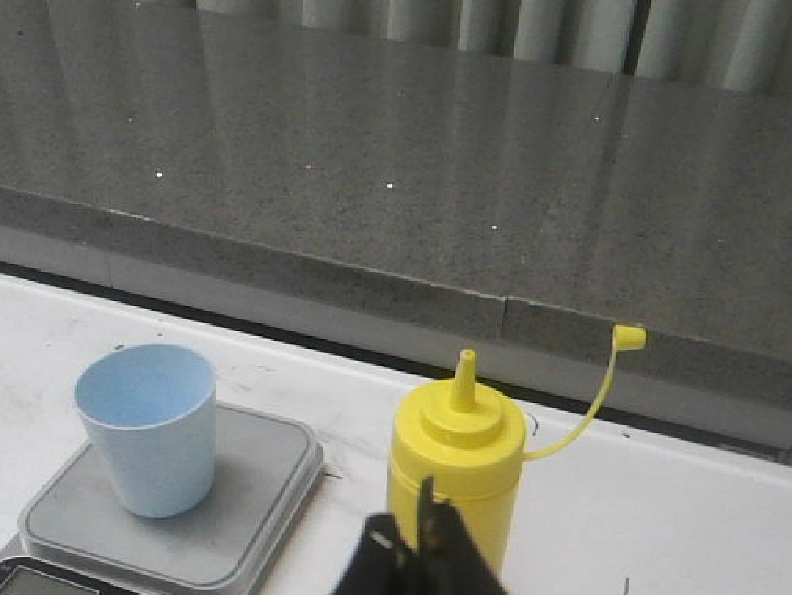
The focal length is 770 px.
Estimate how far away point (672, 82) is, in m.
1.02
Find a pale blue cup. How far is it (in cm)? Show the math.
Position in the image: (145, 396)
Edge pixels: (143, 346), (151, 515)
Size in pixels = √((151 - 143)² + (515 - 346)²) = 169 px
Physical size ≈ 9.7 cm
Depth = focal length × physical size / size in pixels = 770 × 9.7 / 169 = 44.2 cm
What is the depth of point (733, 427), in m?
0.58
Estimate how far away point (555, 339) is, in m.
0.57
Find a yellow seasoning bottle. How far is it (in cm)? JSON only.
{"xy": [458, 430], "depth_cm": 34.0}
